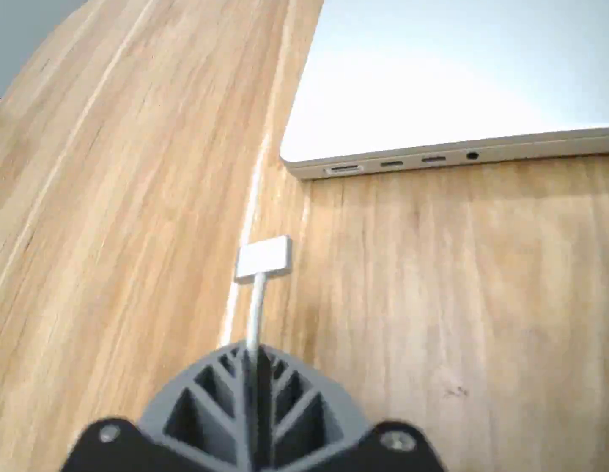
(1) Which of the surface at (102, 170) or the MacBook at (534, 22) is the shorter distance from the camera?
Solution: MacBook at (534, 22)
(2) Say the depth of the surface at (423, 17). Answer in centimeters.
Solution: 18.2
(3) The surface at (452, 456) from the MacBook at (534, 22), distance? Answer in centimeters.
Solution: 15.7
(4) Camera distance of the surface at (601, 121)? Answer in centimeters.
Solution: 12.2
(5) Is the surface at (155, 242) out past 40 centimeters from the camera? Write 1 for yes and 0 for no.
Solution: 0
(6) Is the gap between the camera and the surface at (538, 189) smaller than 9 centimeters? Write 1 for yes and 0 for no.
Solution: 0
